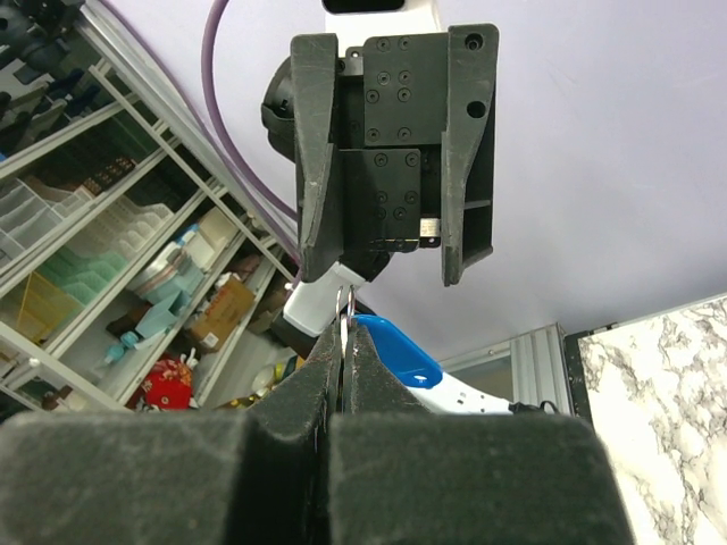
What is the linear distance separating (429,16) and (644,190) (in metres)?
0.544

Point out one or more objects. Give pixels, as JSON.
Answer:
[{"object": "thin metal keyring", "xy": [347, 309]}]

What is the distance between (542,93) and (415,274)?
1.187 ft

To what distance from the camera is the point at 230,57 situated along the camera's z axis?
61.7 centimetres

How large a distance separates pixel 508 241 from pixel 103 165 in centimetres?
228.6

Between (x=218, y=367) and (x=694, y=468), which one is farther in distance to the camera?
(x=218, y=367)

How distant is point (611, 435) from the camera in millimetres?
618

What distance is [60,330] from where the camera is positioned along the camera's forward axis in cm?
176.6

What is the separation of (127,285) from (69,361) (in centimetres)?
42.2

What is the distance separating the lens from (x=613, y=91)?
549 mm

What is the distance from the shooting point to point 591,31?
0.513 m

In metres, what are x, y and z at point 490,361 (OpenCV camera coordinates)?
(0.239, 0.168, 0.863)

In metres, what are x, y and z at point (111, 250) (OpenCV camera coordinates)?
(-1.233, -0.119, 2.142)

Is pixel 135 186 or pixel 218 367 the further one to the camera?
pixel 135 186

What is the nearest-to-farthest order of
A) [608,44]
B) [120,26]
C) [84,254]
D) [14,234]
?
[608,44] < [120,26] < [14,234] < [84,254]

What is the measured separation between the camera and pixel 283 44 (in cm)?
59.0

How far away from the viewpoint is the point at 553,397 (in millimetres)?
719

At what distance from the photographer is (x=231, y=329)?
96.12 inches
